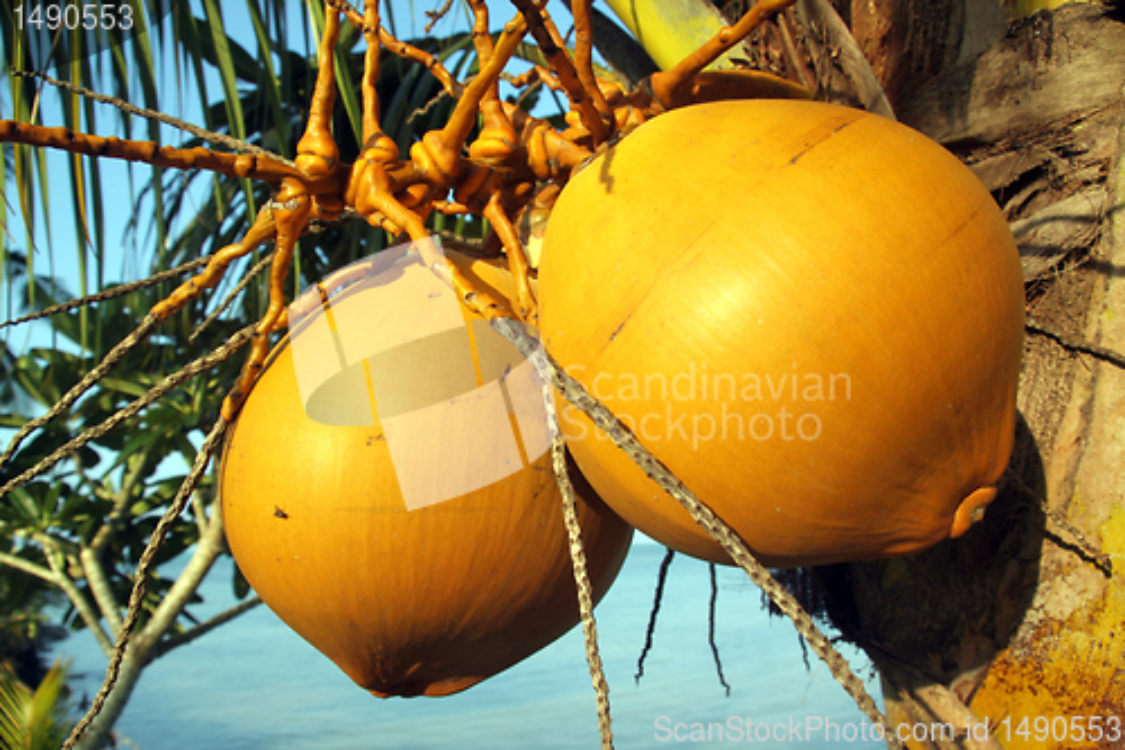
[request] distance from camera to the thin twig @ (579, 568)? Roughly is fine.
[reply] 20 inches
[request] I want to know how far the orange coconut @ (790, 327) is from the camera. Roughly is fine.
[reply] 19 inches
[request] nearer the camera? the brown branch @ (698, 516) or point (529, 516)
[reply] The brown branch @ (698, 516)
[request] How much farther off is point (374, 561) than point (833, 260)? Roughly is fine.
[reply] 4 inches
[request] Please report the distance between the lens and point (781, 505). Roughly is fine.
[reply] 20 inches
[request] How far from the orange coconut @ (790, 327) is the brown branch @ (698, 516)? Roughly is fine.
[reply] 3 inches
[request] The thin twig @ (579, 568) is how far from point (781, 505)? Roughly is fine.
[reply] 4 inches
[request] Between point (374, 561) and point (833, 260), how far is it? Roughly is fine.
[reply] 11 inches
